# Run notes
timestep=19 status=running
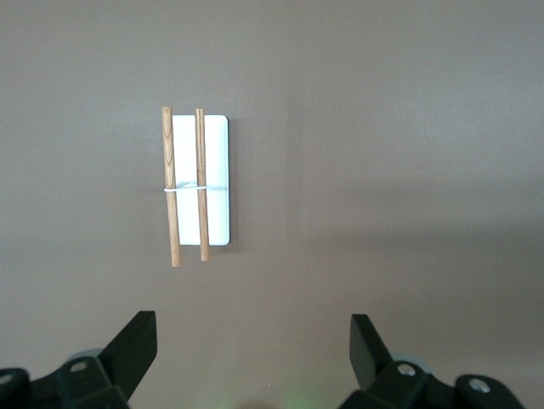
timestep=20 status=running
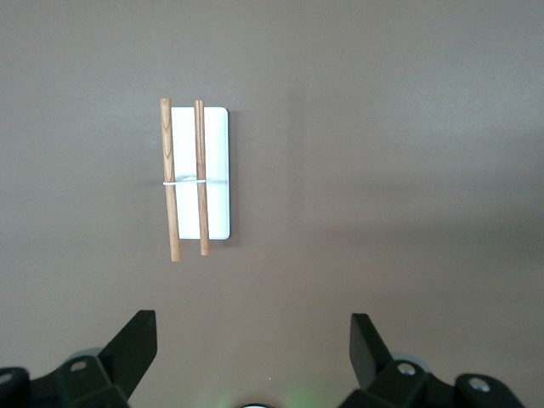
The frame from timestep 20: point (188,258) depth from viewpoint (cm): 63.7
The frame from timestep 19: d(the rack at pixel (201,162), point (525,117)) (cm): 56.9
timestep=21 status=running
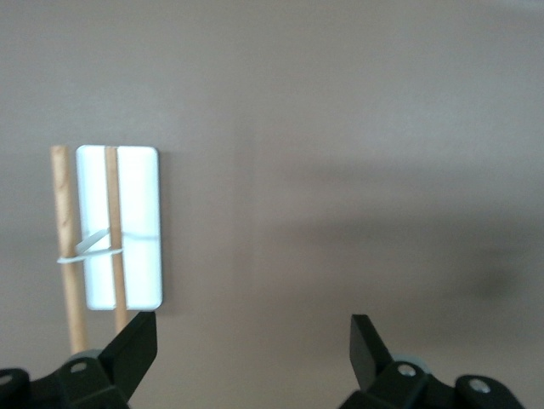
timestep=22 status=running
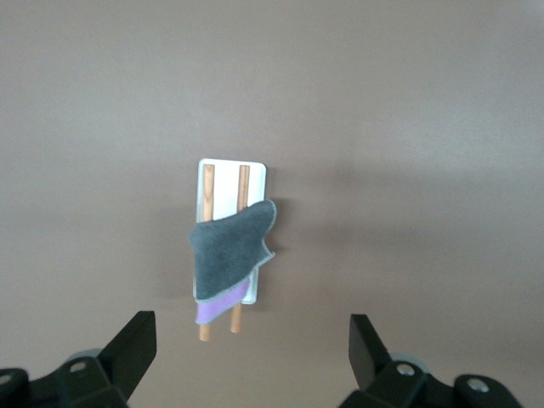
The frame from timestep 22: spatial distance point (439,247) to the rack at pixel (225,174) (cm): 38.0
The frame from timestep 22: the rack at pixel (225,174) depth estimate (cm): 52.6
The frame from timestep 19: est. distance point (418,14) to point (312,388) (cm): 73.6
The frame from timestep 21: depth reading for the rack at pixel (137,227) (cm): 47.5
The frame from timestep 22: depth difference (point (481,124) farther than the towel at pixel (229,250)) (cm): 8.8
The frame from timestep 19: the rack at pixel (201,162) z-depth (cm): 51.2
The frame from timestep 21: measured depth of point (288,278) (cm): 51.5
